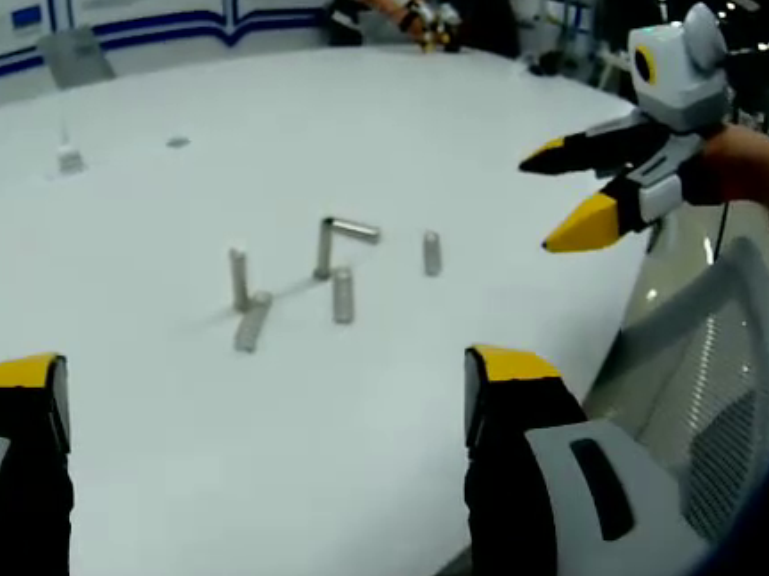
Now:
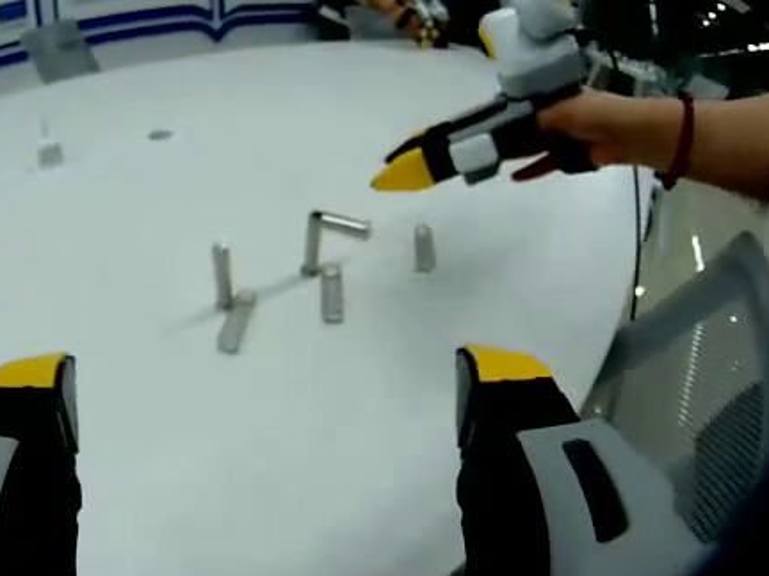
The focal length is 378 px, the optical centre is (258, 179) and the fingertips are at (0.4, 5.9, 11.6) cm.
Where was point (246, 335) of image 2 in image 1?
[261, 335]
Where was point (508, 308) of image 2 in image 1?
[514, 309]
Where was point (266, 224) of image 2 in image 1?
[278, 230]
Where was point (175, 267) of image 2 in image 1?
[192, 271]
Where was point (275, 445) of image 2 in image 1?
[287, 439]
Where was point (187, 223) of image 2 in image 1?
[204, 229]
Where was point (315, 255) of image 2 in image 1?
[327, 259]
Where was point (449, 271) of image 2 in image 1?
[457, 273]
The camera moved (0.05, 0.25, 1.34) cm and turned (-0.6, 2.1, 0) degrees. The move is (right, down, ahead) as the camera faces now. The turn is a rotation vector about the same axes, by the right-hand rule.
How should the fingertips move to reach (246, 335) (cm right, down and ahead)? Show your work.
Same point in image 1: (261, 335)
Lens distortion: small
Corrected for the turn = (261, 335) rotated by (0.6, -2.1, 0) degrees = (247, 330)
Parallax in y = 330 - 335 = -5 px, too small to triangulate
Depth ≈ 25.3 cm
Right of the camera ≈ -0.9 cm
Down from the camera ≈ 11.1 cm
Offset = (right, down, depth) - fingertips = (-0.9, 11.1, 25.3) - (0.4, 5.9, 11.6) = (-1.3, 5.2, 13.7) cm
Between the fingers? no
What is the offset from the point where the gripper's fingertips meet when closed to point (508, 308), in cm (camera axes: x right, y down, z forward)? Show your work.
Same point in image 1: (514, 309)
Lens distortion: too large to triangulate
Depth ≈ 25.3 cm
Right of the camera ≈ 20.9 cm
Down from the camera ≈ 10.8 cm
Offset = (right, down, depth) - fingertips = (20.9, 10.8, 25.3) - (0.4, 5.9, 11.6) = (20.5, 4.9, 13.7) cm
Between the fingers? no
